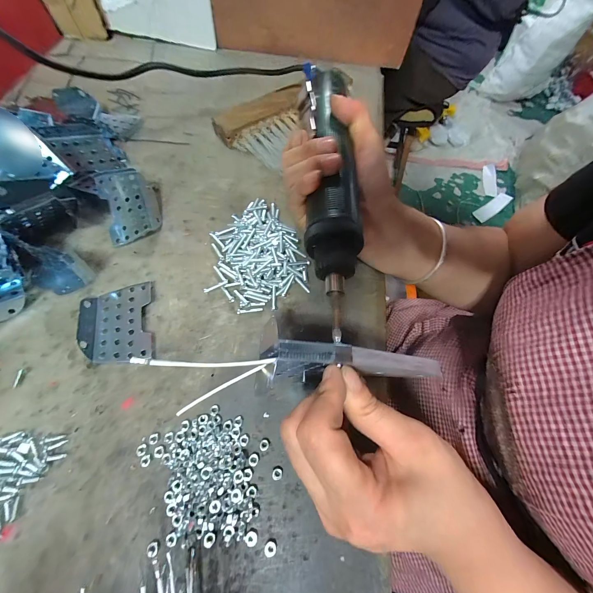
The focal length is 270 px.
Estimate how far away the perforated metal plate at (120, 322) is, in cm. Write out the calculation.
Edge pixels: (127, 286), (126, 362)
Actual span ≈ 6.5 cm
Span in pixels = √((127 - 126)² + (362 - 286)²) = 76 px
Distance from the camera = focal length · actual span / span in pixels = 270 · 6.5 / 76 = 23.1 cm
